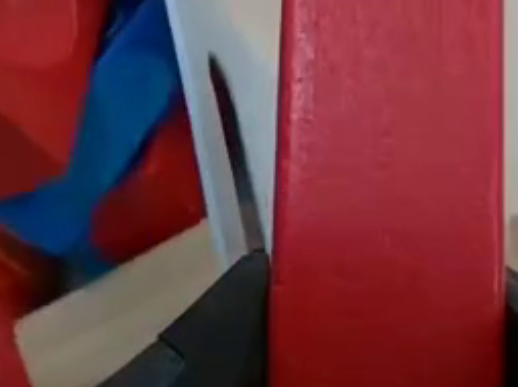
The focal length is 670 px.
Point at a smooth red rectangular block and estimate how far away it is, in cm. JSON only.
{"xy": [386, 333], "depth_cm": 8.3}
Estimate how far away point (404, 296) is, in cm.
8.3
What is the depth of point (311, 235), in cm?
8.4
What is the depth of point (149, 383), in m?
0.065
